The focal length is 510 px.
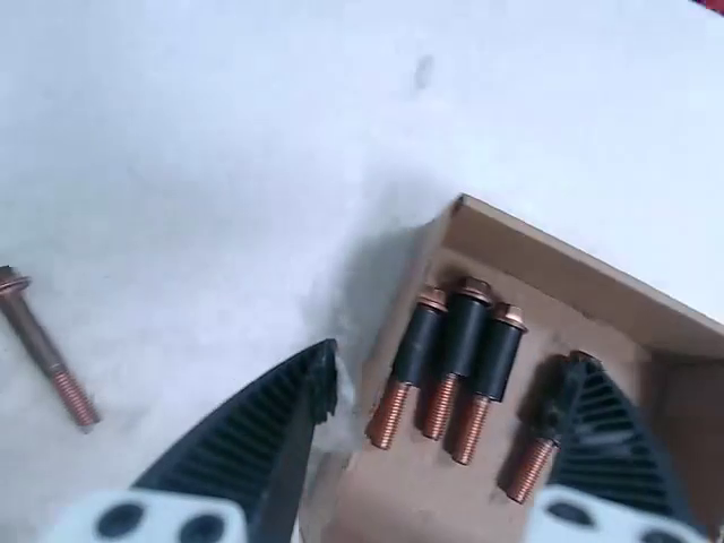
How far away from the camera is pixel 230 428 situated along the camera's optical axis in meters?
0.096

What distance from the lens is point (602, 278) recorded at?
21.4 centimetres

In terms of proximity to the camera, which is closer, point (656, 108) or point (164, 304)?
point (164, 304)

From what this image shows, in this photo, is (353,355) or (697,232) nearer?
(353,355)

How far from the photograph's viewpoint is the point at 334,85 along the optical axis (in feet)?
0.833

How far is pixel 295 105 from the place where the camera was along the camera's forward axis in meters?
0.249

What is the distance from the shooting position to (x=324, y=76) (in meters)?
0.254

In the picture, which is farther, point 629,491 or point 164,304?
point 164,304

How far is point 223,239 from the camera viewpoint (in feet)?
0.762

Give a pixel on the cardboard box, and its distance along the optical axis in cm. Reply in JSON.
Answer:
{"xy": [566, 266], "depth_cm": 21.9}

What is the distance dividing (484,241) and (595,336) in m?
0.084

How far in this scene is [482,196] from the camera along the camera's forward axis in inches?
10.24

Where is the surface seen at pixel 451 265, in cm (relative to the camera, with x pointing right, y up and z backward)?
(3.9, 0.3, -24.8)

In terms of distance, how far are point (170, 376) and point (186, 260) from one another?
0.050 meters

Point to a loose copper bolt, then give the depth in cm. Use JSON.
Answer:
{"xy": [45, 362], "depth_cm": 20.6}

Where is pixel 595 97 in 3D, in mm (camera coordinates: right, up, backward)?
(123, 96, -282)

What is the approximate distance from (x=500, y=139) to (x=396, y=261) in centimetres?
8.7

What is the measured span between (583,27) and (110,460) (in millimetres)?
321

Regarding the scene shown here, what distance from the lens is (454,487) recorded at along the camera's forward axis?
234 millimetres
